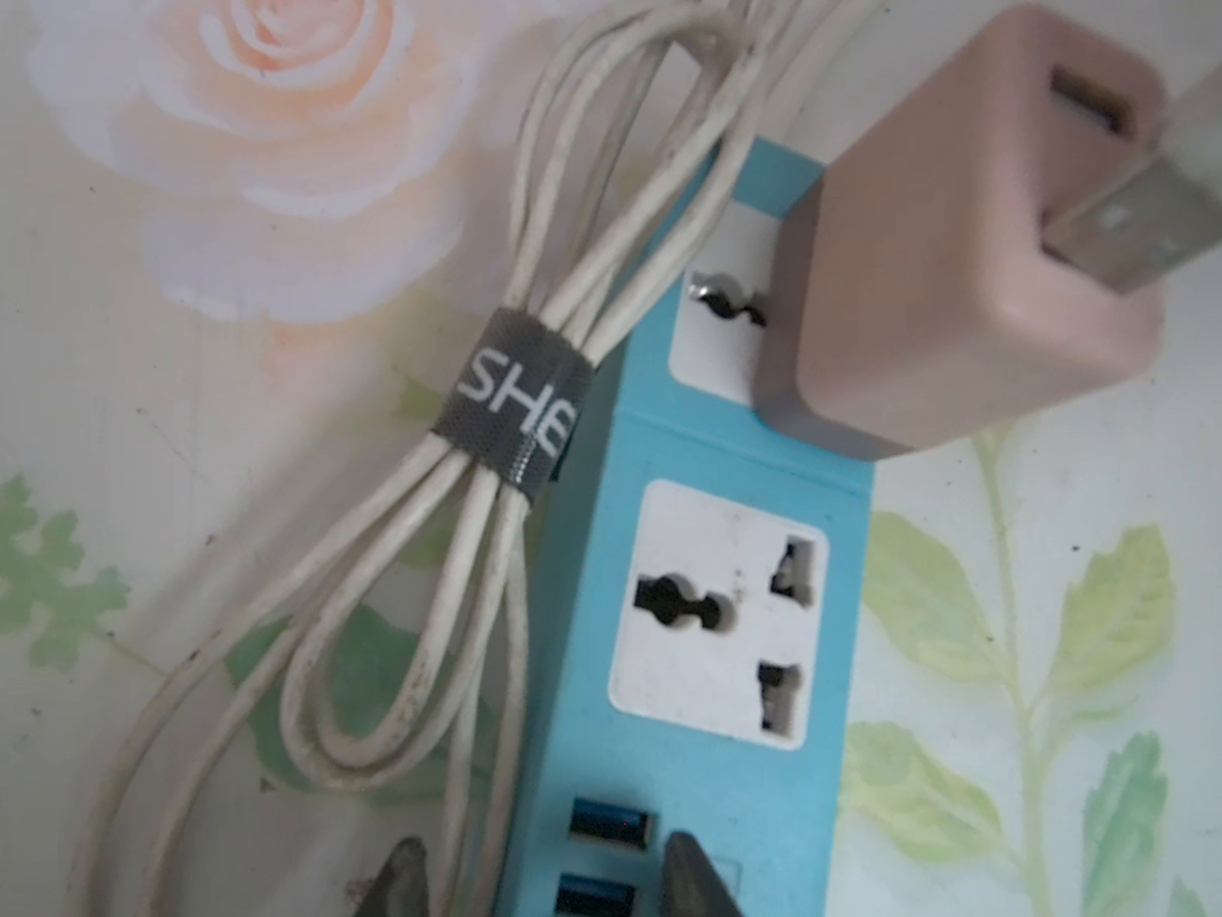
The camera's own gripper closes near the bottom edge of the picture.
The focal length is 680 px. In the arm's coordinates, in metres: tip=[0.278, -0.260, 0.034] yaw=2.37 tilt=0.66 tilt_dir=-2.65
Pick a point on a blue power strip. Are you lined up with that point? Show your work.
Blue power strip: pixel (713, 452)
Where the gripper would land if it went straight down: (551, 879)
Offset right in the image ~ 0.027 m
Offset up in the image ~ 0.058 m
Image right, in the arm's axes = (cos(yaw), sin(yaw)) = (cos(2.37), sin(2.37)) = (-0.717, 0.697)
Image up, in the arm's axes = (-sin(yaw), cos(yaw)) = (-0.697, -0.717)
Move = offset right * image right + offset up * image up = 0.027 * (-0.717, 0.697) + 0.058 * (-0.697, -0.717) = (-0.060, -0.023) m
New position = tip + move = (0.278, -0.260) + (-0.060, -0.023) = (0.218, -0.283) m
Length of the move = sqrt((-0.060)**2 + (-0.023)**2) = 0.064 m
Lined up (within 0.02 m)? 0.064 >= 0.02, so no
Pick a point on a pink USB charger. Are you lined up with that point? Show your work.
Pink USB charger: pixel (964, 258)
Where the gripper would land if it went straight down: (551, 879)
Offset right in the image ~ 0.037 m
Offset up in the image ~ 0.071 m
Image right, in the arm's axes = (cos(yaw), sin(yaw)) = (cos(2.37), sin(2.37)) = (-0.717, 0.697)
Image up, in the arm's axes = (-sin(yaw), cos(yaw)) = (-0.697, -0.717)
Move = offset right * image right + offset up * image up = 0.037 * (-0.717, 0.697) + 0.071 * (-0.697, -0.717) = (-0.076, -0.025) m
New position = tip + move = (0.278, -0.260) + (-0.076, -0.025) = (0.202, -0.285) m
Length of the move = sqrt((-0.076)**2 + (-0.025)**2) = 0.080 m
Lined up (within 0.02 m)? 0.080 >= 0.02, so no
